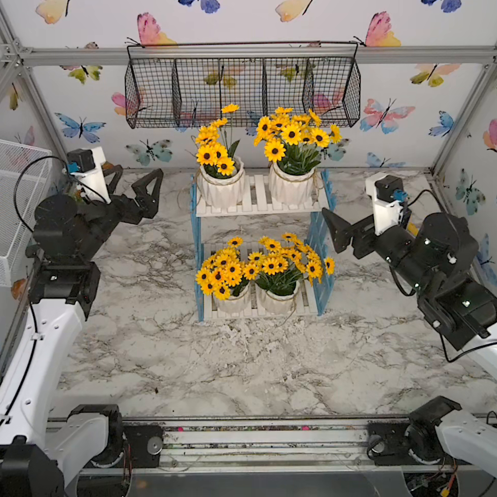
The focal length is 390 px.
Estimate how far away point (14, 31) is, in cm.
92.0
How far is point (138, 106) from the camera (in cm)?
102.3
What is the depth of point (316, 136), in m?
0.681
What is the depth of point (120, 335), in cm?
89.8
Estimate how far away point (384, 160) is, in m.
1.255
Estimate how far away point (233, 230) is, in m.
1.089
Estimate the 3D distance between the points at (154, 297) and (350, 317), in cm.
47.7
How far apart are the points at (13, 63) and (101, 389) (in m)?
0.783
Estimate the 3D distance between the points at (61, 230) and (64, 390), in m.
0.492
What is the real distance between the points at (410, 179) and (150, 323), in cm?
88.6
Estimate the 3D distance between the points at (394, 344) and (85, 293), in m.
0.694
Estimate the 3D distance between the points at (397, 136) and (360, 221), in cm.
67.6
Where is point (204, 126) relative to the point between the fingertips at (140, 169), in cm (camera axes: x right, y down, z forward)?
11.6, -7.9, 0.7
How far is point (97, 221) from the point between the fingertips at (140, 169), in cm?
14.1
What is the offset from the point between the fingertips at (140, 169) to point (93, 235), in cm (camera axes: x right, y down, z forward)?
-4.9, 11.4, -10.3
